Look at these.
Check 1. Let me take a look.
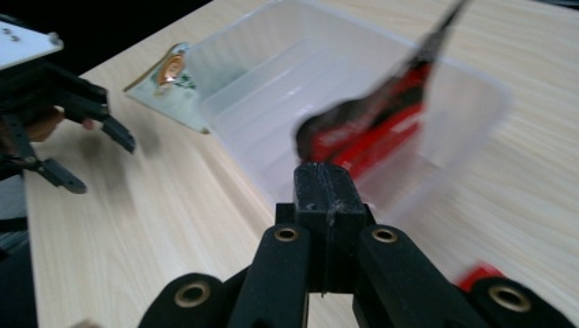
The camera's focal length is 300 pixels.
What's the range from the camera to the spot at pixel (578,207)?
Maybe 8.3 in.
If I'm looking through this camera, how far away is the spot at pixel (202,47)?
10.9 in.
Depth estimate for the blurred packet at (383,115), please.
6.9 in, roughly.
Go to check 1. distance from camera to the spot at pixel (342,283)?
About 3.1 in.
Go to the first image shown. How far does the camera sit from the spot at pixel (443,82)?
The spot at pixel (443,82) sits about 8.0 in away.
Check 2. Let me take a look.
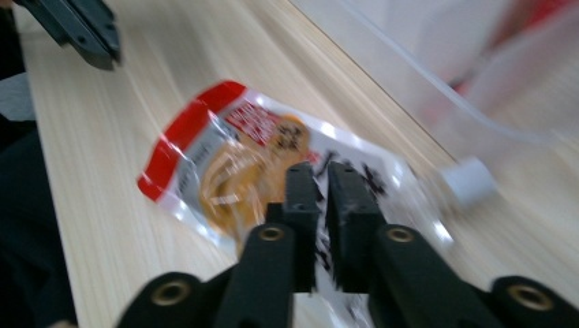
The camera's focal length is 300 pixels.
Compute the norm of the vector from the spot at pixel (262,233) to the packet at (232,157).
approx 4.0 in
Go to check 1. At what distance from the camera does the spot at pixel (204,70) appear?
About 11.4 in.
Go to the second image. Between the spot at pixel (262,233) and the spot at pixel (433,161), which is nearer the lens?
The spot at pixel (262,233) is in front.
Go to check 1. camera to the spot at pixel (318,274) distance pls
About 3.1 in from the camera.
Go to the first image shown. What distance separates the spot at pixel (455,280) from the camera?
7.9 in or so.
